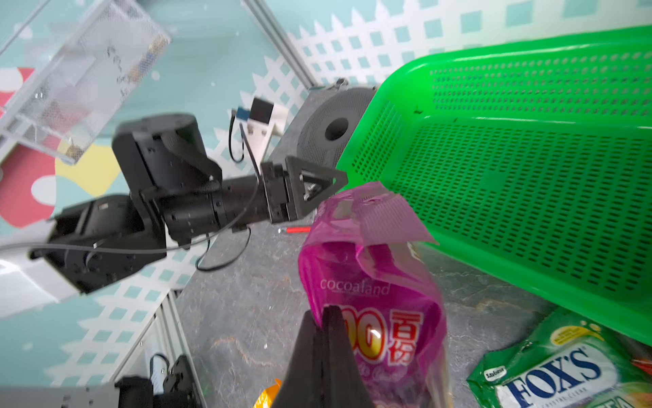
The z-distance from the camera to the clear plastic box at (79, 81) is 33.3 centimeters.
